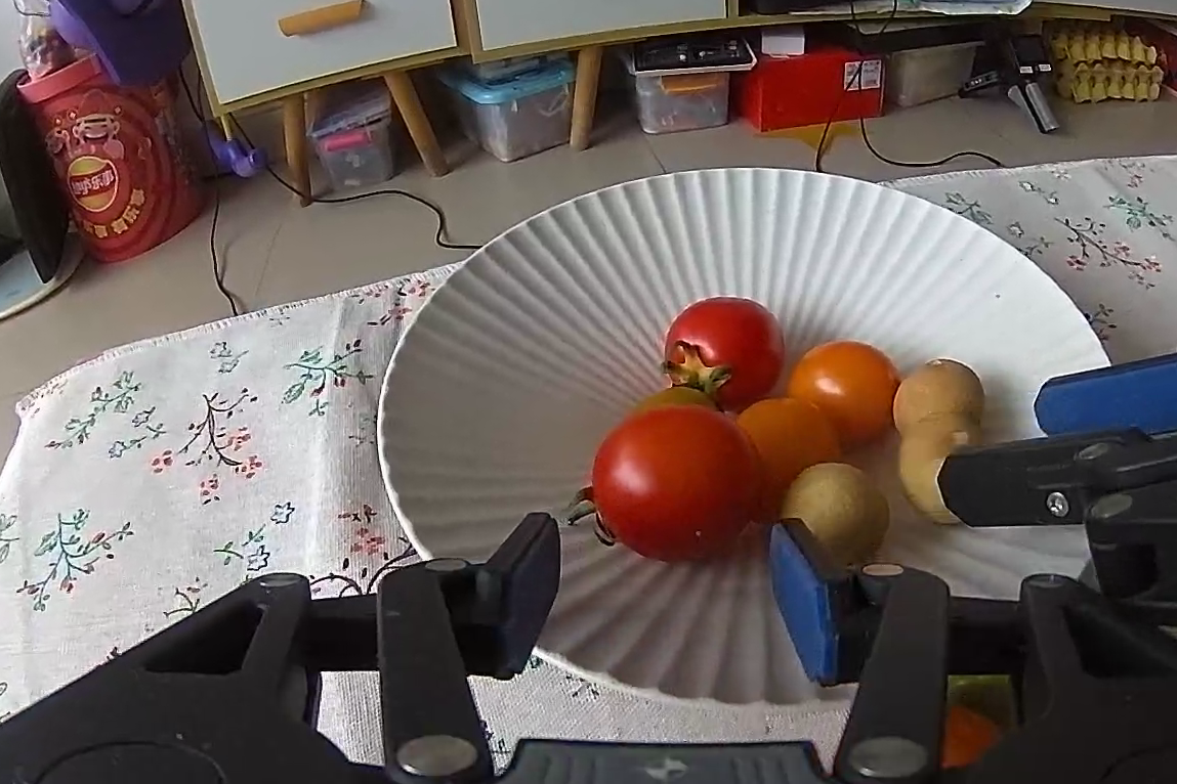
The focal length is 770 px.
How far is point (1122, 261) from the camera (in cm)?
31.0
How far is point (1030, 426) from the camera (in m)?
0.197
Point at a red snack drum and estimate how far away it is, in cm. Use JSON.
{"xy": [115, 149], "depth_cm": 90.0}
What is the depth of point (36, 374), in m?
0.802
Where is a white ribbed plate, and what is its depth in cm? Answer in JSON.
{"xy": [531, 353], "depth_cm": 23.5}
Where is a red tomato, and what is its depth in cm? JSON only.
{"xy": [724, 344], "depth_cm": 22.2}
